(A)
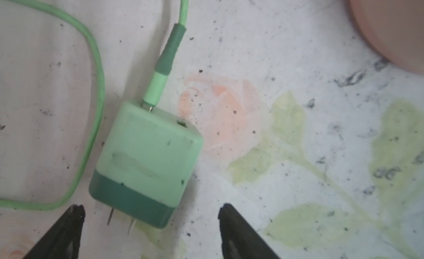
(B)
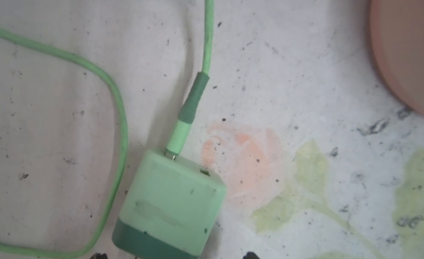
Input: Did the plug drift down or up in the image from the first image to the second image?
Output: down
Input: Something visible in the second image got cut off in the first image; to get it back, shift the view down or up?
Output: up
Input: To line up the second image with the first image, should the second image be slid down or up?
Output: up
